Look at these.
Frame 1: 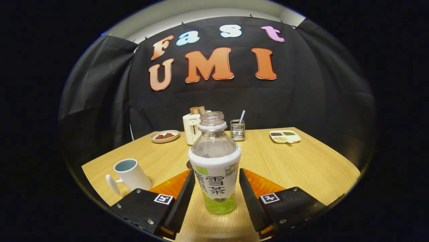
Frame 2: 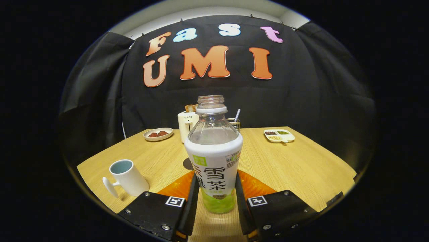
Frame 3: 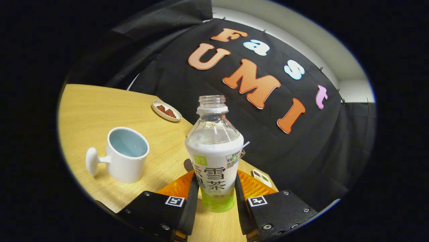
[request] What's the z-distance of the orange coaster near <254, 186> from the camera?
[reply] 9.6 centimetres
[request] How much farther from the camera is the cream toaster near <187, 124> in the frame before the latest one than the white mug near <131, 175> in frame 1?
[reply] 29.9 centimetres
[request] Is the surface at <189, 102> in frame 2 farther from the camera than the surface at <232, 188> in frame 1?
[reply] Yes
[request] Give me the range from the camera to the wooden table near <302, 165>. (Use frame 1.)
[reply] 24.5 centimetres
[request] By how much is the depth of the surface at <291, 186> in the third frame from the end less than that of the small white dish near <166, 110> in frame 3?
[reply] 40.8 centimetres
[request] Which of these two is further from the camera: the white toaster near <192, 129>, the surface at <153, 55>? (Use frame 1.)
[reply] The surface at <153, 55>
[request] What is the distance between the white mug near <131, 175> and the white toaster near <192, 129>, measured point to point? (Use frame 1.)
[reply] 34.6 centimetres
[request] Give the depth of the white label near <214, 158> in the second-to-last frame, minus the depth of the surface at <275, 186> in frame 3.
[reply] -65.7 centimetres
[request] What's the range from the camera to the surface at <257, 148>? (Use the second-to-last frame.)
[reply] 40.1 centimetres
